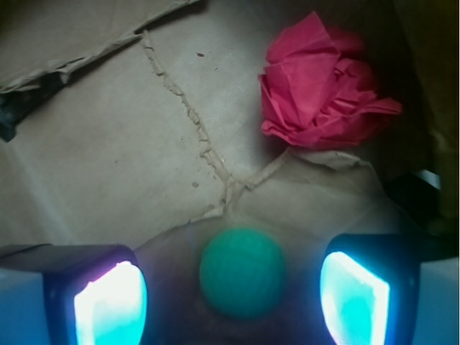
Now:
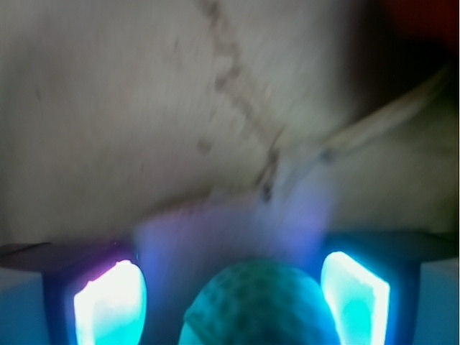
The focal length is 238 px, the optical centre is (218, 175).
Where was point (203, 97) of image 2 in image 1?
[194, 161]
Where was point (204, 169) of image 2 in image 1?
[195, 195]
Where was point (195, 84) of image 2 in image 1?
[190, 156]
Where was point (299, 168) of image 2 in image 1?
[240, 192]
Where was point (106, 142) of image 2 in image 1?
[148, 183]
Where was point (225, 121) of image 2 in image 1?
[204, 172]
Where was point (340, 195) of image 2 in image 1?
[261, 205]
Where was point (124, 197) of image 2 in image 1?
[156, 210]
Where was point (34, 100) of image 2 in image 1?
[112, 164]
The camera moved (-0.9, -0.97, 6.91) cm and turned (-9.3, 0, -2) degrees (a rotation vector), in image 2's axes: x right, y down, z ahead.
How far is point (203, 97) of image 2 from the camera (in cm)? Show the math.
In image 1: (194, 161)
Lens distortion: small
Without the rotation = (194, 161) rotated by (9.3, 0, 2) degrees = (195, 121)
Shift in y = 121 - 97 = 24 px
Pixels from centre = 121 - 175 = -54 px
Depth = (focal length × move down - pixels from centre × move ahead) / shift = (238 × (-0.97) - (-54) × 6.91) / 24 = (-230.86 - (-373.14)) / 24 = 142.28 / 24 = 5.9 cm
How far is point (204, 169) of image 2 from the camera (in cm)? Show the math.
In image 1: (195, 195)
Lens distortion: small
Without the rotation = (195, 195) rotated by (9.3, 0, 2) degrees = (195, 155)
Shift in y = 155 - 169 = -14 px
Pixels from centre = 155 - 175 = -20 px
Depth = (focal length × move down - pixels from centre × move ahead) / shift = (238 × (-0.97) - (-20) × 6.91) / (-14) = (-230.86 - (-138.2)) / (-14) = -92.66 / (-14) = 6.6 cm
